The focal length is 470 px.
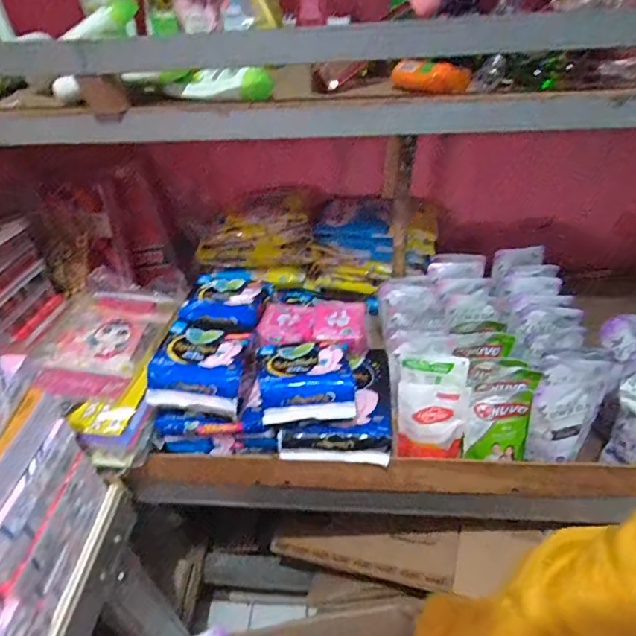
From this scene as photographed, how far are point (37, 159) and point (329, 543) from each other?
0.828 metres

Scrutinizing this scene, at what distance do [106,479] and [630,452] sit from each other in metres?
0.684

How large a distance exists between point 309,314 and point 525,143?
1.287ft

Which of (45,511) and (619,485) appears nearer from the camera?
(45,511)

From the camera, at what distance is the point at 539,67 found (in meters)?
0.539

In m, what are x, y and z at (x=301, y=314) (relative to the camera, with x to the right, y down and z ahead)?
(-0.025, -0.005, 0.736)

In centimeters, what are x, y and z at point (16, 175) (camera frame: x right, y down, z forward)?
(-50.0, -23.6, 78.3)

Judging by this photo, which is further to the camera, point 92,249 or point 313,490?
point 92,249

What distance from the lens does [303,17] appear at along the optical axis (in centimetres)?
68.7

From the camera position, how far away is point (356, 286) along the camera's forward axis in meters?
0.868

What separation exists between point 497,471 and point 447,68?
0.497 metres

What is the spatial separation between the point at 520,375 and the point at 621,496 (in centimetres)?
21.2

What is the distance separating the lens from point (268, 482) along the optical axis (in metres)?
0.674

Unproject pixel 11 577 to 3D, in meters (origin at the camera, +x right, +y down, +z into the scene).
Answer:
(-0.311, 0.263, 0.479)

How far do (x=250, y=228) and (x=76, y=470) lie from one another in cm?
45.7

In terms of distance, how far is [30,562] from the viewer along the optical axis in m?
0.499

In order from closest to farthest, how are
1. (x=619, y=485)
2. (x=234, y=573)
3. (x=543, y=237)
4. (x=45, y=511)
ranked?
(x=45, y=511)
(x=619, y=485)
(x=543, y=237)
(x=234, y=573)

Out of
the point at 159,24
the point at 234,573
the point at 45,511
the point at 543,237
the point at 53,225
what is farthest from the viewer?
the point at 234,573

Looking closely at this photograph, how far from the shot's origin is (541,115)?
52.5cm

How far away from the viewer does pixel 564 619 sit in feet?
1.114

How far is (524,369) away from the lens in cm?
61.4

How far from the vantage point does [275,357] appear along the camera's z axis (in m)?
0.635

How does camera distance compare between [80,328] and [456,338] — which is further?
[80,328]
